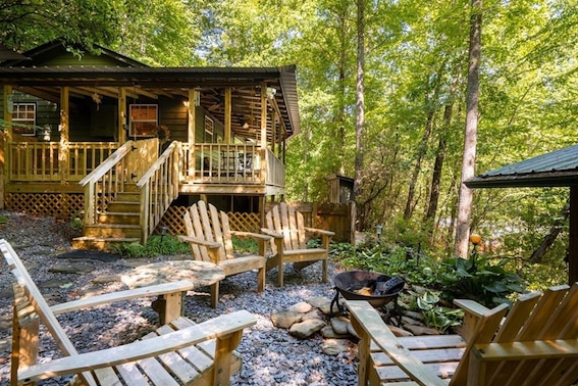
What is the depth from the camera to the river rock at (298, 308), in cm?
339.5
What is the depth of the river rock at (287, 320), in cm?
316.8
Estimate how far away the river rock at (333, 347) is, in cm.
273.2
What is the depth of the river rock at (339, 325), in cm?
298.9
